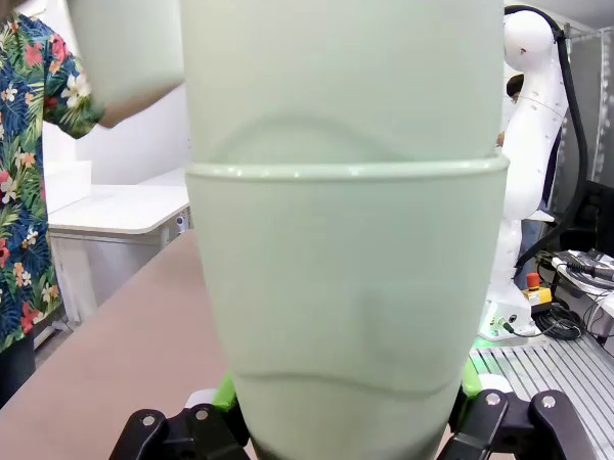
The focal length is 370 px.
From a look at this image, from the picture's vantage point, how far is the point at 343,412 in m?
0.077

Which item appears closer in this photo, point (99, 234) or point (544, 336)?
point (544, 336)

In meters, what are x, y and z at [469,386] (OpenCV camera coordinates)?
(0.048, 0.047, 0.097)

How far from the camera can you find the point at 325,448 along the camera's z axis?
0.082 m

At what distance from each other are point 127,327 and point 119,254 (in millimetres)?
1890

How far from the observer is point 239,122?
0.200ft

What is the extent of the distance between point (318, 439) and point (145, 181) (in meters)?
2.585

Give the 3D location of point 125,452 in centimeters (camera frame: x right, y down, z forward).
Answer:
(-4.6, 5.5, 7.3)

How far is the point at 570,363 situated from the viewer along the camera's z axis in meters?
0.656

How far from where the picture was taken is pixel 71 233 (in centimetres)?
104.1

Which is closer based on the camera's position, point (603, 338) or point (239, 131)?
point (239, 131)

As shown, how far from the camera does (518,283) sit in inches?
35.38

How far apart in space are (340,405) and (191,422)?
0.043 metres

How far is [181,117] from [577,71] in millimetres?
3926

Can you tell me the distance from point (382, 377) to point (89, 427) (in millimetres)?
406

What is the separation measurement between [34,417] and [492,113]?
0.499 m

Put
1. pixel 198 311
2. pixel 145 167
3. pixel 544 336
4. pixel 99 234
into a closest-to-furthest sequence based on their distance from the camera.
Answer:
pixel 198 311 < pixel 544 336 < pixel 99 234 < pixel 145 167

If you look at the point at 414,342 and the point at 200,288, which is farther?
the point at 200,288

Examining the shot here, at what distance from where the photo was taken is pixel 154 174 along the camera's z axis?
101.04 inches

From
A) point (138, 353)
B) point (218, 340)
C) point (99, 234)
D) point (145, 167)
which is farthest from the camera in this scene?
point (145, 167)

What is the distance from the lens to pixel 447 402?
8.6 cm

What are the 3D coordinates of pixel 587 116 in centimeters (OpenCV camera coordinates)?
(274.3, -114.5, 277.0)

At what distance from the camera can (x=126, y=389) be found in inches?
15.48
